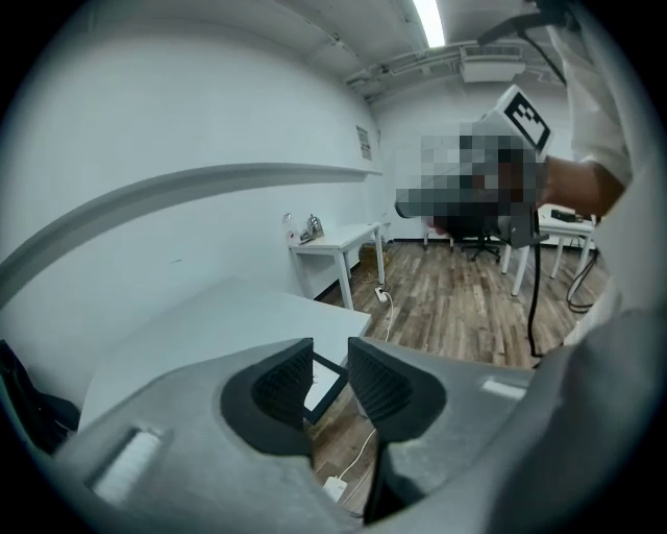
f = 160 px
Is the separation between point (325, 120) and the camera under 700 mm? no
Need depth of point (241, 200) from the camera. (in millimeters) Leave out the unit. 1031
How far is point (261, 171) from where the picture was taken, in millimeters? Leave out the unit. 1122
need distance point (207, 194) to point (261, 171)
(in millimeters) Leave out the unit. 479
Which would the camera see as farther away: point (384, 294) or point (238, 165)? point (384, 294)
Can you tell if point (207, 194) is more than 2000 mm away from the camera? no
Point (313, 119) — depth, in millimeters? Leave out the unit. 1315
